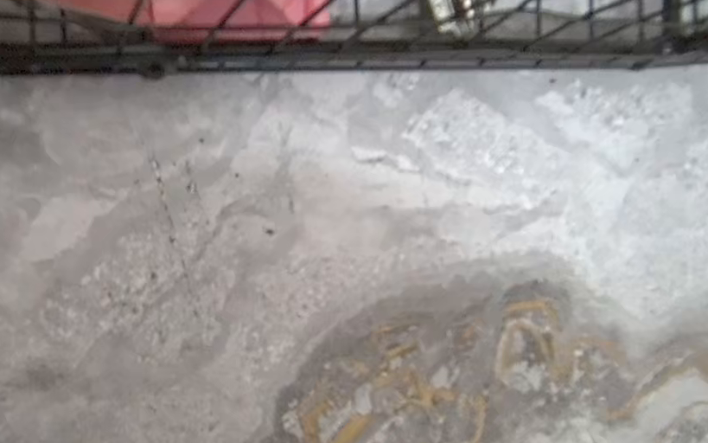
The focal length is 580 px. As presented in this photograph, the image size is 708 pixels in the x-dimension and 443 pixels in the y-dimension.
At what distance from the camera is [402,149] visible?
132mm

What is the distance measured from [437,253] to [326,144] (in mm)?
34

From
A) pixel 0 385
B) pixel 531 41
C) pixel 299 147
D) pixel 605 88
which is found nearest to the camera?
pixel 0 385

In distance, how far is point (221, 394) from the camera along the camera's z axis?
110mm

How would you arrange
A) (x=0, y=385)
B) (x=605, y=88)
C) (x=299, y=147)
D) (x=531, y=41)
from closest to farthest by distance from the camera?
1. (x=0, y=385)
2. (x=299, y=147)
3. (x=531, y=41)
4. (x=605, y=88)

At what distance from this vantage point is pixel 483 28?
13.8 cm

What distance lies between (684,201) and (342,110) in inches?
3.73

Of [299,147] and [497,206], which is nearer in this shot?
[299,147]

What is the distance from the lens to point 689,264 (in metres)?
0.176

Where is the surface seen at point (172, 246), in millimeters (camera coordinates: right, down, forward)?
(-34, 4, 105)

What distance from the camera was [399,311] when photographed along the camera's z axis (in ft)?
0.431

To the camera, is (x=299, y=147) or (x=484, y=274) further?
(x=484, y=274)

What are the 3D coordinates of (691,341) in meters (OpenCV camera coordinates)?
(0.080, 0.030, 0.177)

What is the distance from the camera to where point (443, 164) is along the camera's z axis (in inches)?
5.41

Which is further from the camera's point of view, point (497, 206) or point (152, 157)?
point (497, 206)

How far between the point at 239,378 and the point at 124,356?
24 millimetres

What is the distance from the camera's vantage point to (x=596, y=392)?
6.32 inches

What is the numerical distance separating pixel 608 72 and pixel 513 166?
3.1 cm

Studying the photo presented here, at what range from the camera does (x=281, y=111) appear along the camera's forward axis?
0.386 ft

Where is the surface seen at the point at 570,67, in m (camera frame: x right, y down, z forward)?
(0.043, -0.030, 0.152)

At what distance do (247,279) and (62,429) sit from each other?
0.146 feet

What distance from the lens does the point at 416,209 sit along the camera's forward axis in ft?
0.439

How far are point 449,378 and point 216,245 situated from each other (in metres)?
0.061
